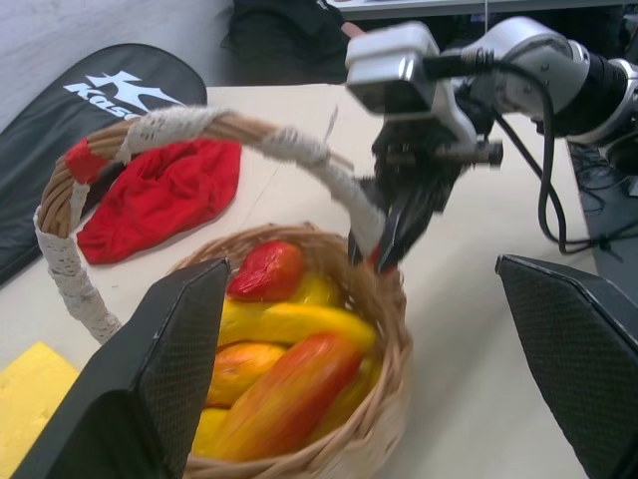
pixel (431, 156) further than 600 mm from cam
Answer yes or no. No
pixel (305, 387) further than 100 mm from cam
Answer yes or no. Yes
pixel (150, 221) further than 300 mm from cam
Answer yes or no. Yes
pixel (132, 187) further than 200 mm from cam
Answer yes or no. Yes
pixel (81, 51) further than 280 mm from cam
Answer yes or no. Yes
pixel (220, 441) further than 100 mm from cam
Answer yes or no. Yes
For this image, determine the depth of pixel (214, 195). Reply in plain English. The distance from the camera to pixel (214, 195) is 527 mm.
